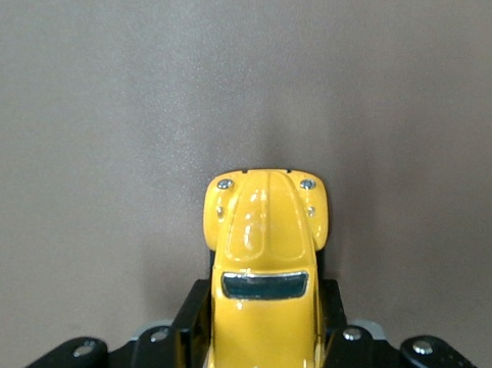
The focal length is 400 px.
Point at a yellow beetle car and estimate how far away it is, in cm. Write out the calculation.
Position in the image: (264, 217)
Opposite edges: (211, 280), (317, 280)
Size in the image = 317 - 211 = 106 px
True size: about 3.6 cm
Distance = focal length * true size / size in the image = 400 * 3.6 / 106 = 13.6 cm
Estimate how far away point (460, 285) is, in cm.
16.3
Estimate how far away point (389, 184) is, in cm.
16.1
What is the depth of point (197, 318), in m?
0.133
